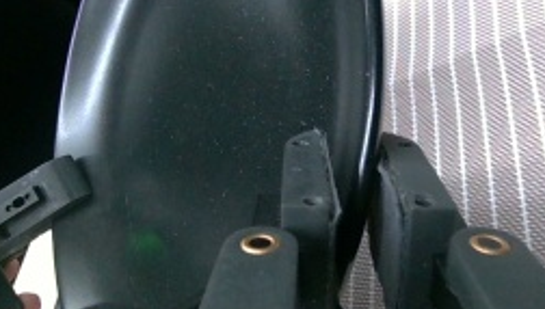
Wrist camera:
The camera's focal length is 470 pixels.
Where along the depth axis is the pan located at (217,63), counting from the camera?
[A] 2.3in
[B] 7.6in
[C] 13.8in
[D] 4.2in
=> B
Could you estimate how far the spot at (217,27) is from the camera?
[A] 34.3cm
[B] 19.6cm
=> B
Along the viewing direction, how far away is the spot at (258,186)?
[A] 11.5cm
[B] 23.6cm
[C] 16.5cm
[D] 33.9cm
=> C
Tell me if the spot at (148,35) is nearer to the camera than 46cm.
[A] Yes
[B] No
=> A
